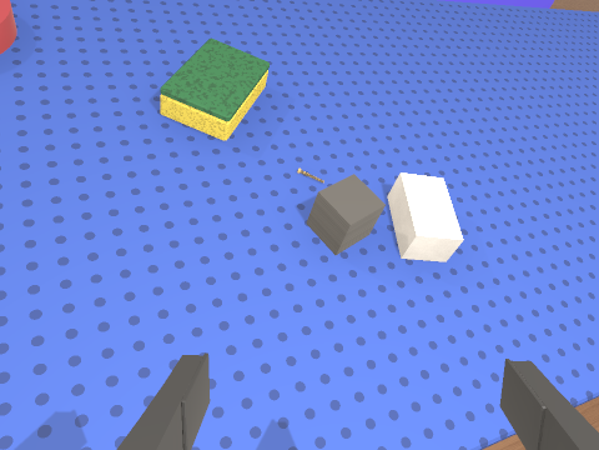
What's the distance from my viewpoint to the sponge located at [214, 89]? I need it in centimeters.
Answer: Roughly 41.4 cm.
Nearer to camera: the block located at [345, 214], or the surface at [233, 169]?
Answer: I'd say the block located at [345, 214].
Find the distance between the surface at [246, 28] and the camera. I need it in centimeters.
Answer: The surface at [246, 28] sits about 53.5 cm away.
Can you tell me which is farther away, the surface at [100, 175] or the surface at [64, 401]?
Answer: The surface at [100, 175], by depth.
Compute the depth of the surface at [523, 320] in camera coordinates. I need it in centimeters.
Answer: The camera is 37.2 cm from the surface at [523, 320].
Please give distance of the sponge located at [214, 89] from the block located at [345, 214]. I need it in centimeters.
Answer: Estimated: 16.3 cm.
